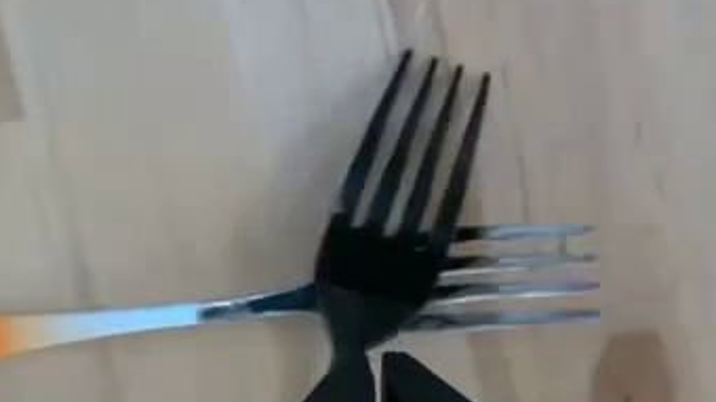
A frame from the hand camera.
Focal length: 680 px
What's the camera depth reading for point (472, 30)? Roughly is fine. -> 5 in
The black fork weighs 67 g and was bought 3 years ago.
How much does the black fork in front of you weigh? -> 67 g
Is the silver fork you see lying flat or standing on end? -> The silver fork is lying flat.
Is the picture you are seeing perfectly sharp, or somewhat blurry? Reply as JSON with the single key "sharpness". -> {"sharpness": "somewhat blurry"}
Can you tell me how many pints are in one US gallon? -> 8 pints
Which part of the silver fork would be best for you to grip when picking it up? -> Its handle, not the tines
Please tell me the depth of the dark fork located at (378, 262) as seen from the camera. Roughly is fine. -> 5 in
